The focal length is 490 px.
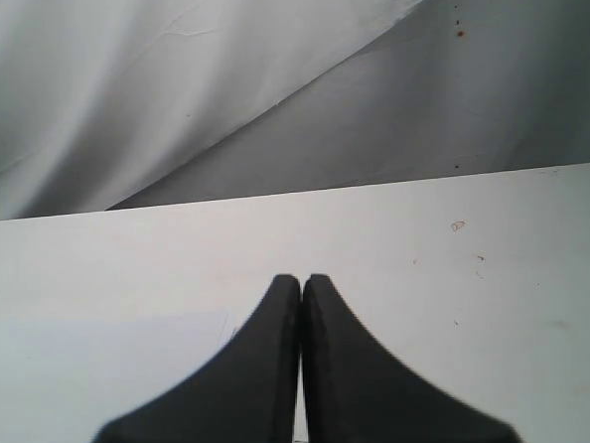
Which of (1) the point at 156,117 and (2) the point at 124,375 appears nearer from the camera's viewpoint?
(2) the point at 124,375

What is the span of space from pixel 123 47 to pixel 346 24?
419 mm

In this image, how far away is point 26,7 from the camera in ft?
2.922

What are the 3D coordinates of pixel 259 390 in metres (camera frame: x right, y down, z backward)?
(-0.005, 0.023, -0.068)

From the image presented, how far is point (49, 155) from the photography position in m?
1.046

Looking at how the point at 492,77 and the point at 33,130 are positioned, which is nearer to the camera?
the point at 492,77

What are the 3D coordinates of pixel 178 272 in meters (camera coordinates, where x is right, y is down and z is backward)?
(-0.137, 0.060, -0.581)

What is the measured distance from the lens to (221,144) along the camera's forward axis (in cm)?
101.2

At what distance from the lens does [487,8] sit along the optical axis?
0.810 metres

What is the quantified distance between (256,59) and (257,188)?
0.921 ft

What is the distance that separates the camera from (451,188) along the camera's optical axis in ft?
2.093

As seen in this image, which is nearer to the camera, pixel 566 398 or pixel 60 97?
pixel 566 398

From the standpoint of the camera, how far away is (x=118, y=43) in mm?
910

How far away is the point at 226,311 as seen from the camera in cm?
49.5

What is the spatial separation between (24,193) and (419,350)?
1.013 meters

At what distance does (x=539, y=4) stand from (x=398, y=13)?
226 mm

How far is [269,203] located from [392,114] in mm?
361

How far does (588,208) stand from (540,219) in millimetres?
54

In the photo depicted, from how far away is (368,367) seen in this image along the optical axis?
0.076 metres

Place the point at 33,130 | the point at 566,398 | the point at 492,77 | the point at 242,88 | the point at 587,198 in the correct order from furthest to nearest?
the point at 33,130
the point at 242,88
the point at 492,77
the point at 587,198
the point at 566,398

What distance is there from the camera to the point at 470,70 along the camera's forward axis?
0.864m

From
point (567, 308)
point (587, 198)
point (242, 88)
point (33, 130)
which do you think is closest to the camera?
point (567, 308)

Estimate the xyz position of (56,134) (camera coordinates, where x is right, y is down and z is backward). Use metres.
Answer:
(-0.498, -0.182, -1.022)
